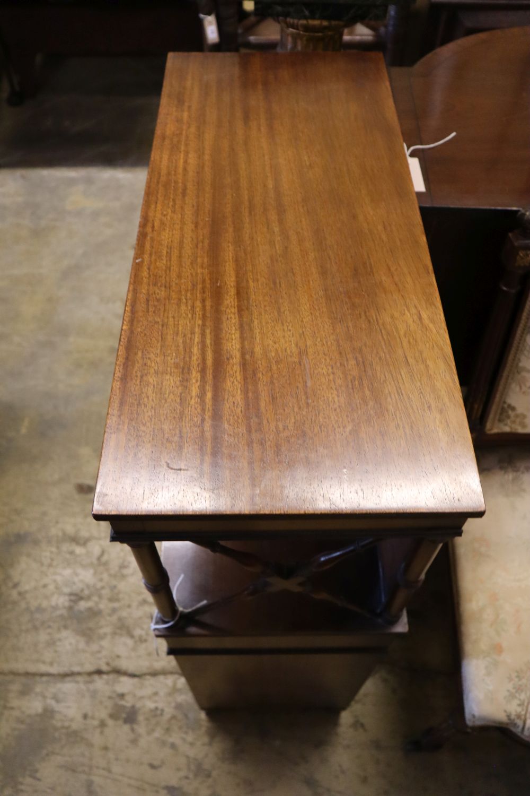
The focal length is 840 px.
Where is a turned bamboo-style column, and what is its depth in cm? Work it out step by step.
Location: (155, 579)
Edge pixels: (141, 543), (171, 620)
Size in pixels = √((171 - 141)² + (620 - 543)²) = 83 px
Physical size ≈ 10.3 cm
Distance from the camera = focal length × physical size / size in pixels = 840 × 10.3 / 83 = 104.2 cm
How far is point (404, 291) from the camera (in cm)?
103.8
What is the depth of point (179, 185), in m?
1.16
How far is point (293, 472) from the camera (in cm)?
89.6
